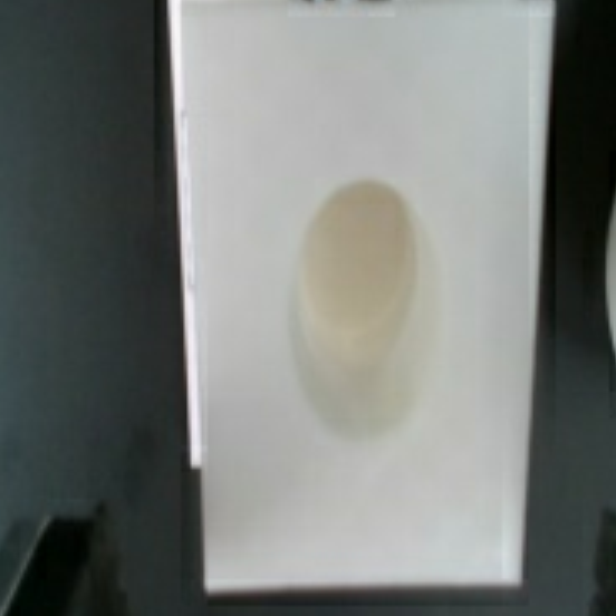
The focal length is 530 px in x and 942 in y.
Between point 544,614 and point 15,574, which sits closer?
point 15,574

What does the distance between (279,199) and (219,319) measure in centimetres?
1.5

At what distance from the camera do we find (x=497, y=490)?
8.9 centimetres

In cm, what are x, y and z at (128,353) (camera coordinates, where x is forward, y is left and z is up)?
(15.4, 5.2, -0.7)

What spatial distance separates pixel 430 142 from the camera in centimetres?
8.0

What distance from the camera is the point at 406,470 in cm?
8.9

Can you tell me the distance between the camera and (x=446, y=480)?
0.089 meters

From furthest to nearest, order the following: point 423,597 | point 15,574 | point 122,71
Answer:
point 423,597 → point 122,71 → point 15,574

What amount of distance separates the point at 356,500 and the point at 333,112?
0.037m

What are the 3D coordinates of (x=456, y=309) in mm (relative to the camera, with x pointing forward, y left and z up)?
(85, -24, 0)

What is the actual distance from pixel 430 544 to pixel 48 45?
0.119 m

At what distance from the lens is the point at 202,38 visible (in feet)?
0.253

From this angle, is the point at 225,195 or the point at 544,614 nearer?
the point at 225,195

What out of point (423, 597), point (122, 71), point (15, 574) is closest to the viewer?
point (15, 574)

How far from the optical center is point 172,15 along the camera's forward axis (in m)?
0.139

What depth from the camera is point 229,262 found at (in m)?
0.083

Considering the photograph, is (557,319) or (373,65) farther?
(557,319)

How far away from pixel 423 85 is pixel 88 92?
10.0 cm

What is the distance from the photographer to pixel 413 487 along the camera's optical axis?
89 millimetres

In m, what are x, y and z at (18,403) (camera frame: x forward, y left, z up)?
(0.157, 0.084, -0.015)

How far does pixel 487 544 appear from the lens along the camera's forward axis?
0.091 meters

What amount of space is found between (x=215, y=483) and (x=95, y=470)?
87 millimetres
